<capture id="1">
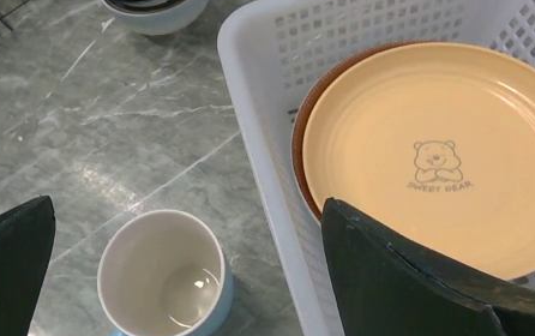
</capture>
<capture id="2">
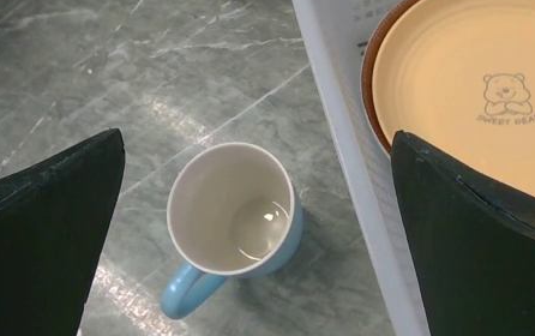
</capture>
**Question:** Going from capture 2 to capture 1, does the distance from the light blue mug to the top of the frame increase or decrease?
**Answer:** Increase

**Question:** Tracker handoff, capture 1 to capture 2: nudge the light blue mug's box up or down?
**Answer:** Up

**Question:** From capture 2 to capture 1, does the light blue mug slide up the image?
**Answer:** No

